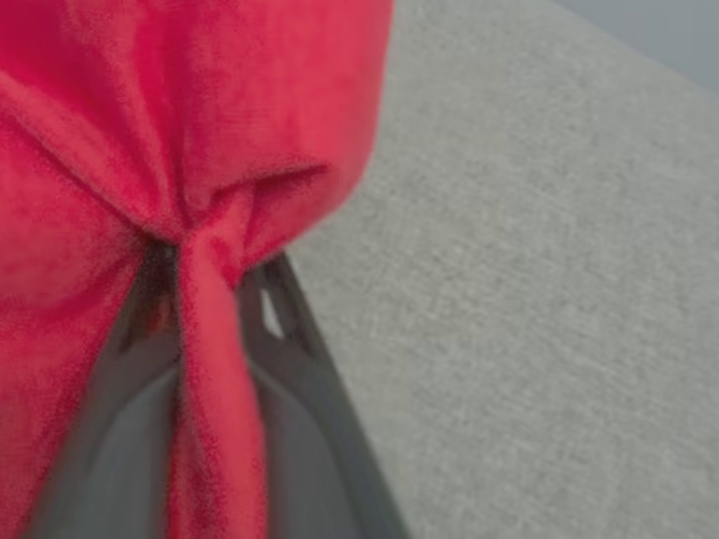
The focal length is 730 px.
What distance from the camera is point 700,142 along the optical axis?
0.277m

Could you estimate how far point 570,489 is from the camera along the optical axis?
0.192m

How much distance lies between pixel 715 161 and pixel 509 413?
0.140 m

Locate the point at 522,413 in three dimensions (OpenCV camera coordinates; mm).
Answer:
(39, 35, 194)

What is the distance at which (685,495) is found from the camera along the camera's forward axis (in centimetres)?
20.6

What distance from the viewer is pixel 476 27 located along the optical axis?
0.249m

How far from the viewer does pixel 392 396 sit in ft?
0.586

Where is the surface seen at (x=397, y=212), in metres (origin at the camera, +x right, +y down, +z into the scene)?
(0.009, -0.016, 0.199)

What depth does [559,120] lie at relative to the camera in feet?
0.805

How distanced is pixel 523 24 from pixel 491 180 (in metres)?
0.080

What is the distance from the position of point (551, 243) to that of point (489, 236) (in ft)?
0.069

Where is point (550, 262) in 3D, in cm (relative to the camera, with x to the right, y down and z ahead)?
(5.2, -0.3, 21.7)

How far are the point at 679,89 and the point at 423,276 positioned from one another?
158 millimetres

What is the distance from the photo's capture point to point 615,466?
200 mm

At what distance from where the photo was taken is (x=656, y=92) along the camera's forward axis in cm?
28.1

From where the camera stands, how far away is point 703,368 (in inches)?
8.93

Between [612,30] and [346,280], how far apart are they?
1.535 feet
